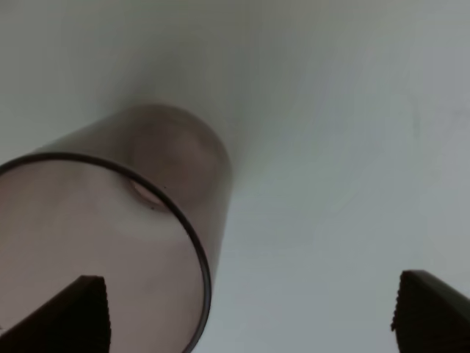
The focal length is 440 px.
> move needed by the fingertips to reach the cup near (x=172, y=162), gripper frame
left: 0.028 meters, up: 0.015 meters and forward: 0.056 meters
